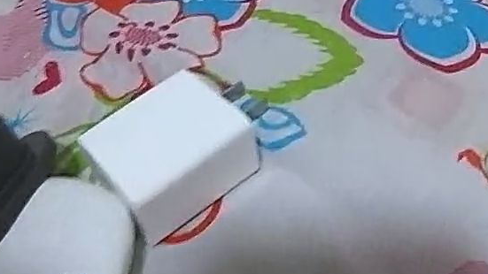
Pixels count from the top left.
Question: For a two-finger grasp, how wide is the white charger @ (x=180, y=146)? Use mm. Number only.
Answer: 46

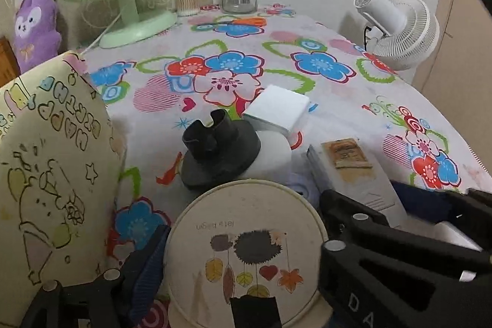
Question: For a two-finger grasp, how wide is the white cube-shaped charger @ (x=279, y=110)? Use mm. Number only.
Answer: 41

